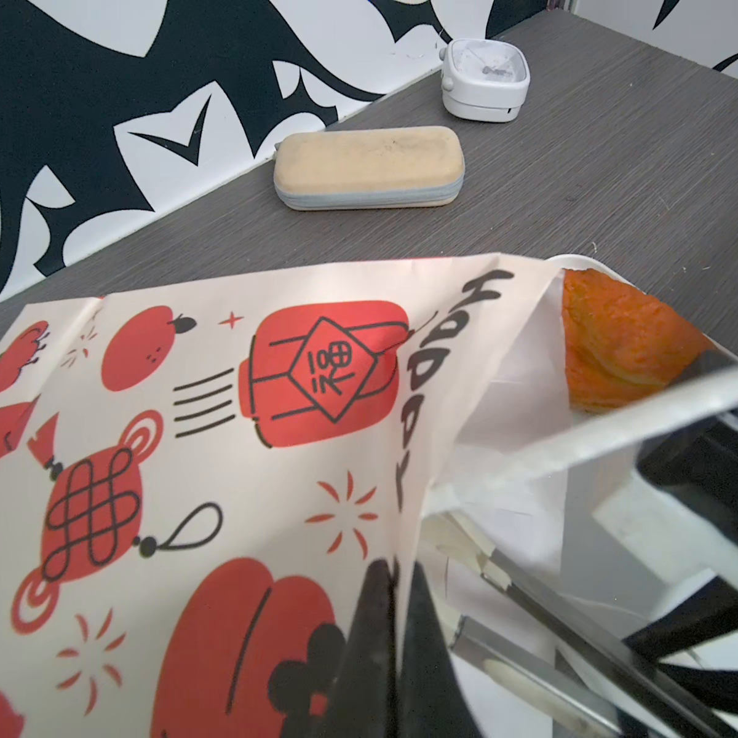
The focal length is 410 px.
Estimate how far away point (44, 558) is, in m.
0.138
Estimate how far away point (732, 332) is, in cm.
31.4
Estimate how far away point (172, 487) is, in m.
0.134
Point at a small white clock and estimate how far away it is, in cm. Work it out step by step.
Location: (484, 67)
Edges: (441, 80), (529, 80)
Size in the image = 529 - 441 = 88 px
Physical size ≈ 9.3 cm
Distance = focal length * physical size / size in the image = 410 * 9.3 / 88 = 43.3 cm
